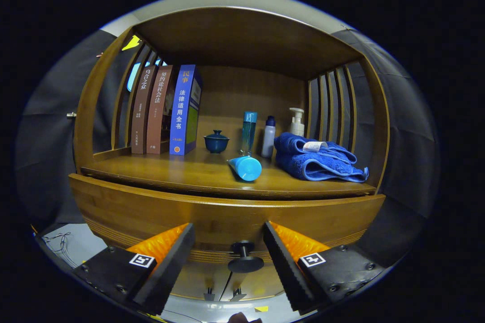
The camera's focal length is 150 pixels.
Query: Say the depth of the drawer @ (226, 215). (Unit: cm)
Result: 13.1 cm.
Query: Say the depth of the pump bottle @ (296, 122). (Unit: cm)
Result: 39.9 cm.
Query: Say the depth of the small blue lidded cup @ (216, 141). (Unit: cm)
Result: 38.1 cm.
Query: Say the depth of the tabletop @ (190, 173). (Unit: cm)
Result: 20.1 cm.
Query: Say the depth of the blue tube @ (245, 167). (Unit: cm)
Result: 18.7 cm.
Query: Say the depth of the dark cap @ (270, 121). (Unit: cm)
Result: 40.1 cm.
